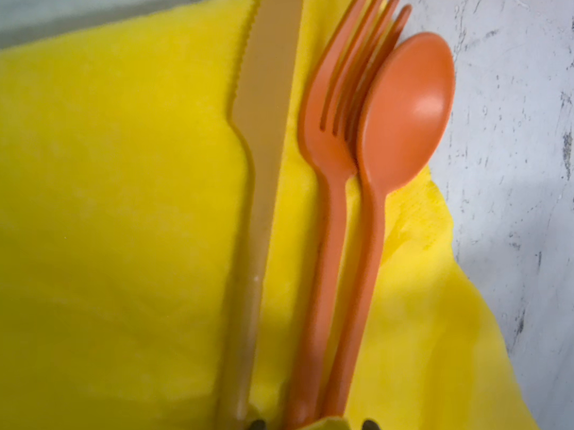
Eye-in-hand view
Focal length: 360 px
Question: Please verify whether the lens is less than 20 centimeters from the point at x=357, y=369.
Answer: yes

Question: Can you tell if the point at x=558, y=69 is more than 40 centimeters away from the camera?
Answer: no

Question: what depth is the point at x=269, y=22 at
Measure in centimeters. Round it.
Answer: 9 centimeters

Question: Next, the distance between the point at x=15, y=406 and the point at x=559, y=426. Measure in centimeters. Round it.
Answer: 29 centimeters

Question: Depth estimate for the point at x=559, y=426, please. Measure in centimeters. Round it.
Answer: 22 centimeters

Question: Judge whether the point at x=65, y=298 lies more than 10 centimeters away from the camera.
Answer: no

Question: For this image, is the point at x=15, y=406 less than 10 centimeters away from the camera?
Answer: yes

